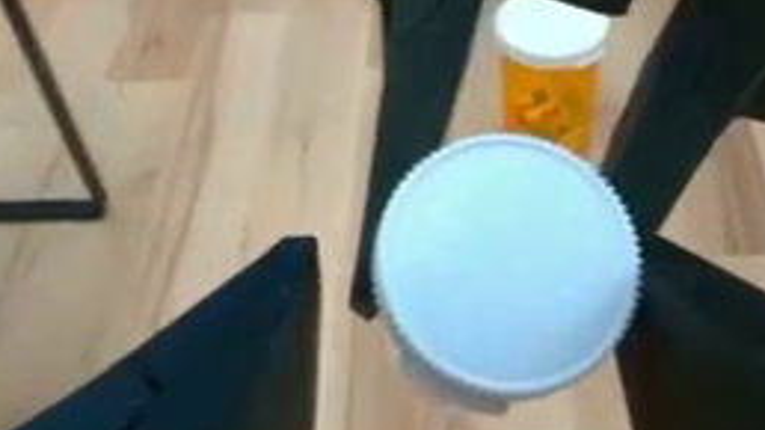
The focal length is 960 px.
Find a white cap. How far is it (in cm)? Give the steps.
Location: (511, 265)
Edge pixels: (446, 143), (566, 385)
Size in pixels = √((566 − 446)² + (385 − 143)²) = 270 px
Physical size ≈ 2.6 cm
Distance from the camera = focal length × physical size / size in pixels = 960 × 2.6 / 270 = 9.2 cm
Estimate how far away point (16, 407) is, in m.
0.353
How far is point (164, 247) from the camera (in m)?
0.401
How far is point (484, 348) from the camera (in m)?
0.091
